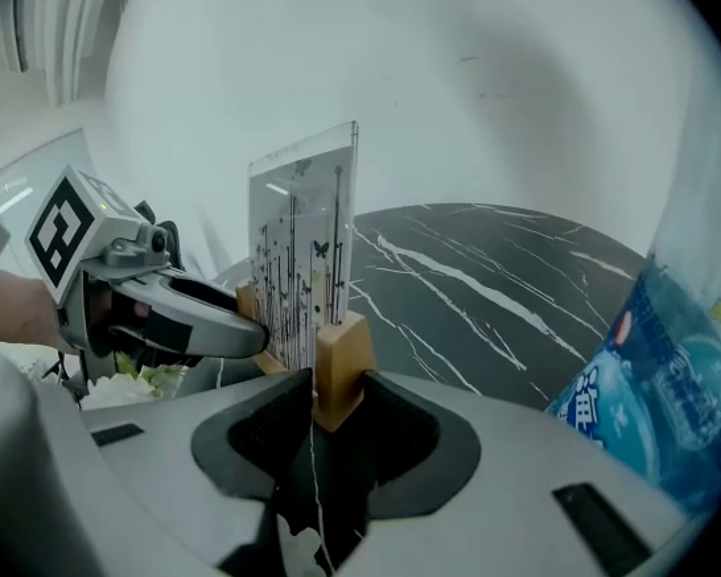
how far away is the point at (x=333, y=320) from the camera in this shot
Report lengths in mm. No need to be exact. 103 millimeters
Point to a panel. (x=301, y=252)
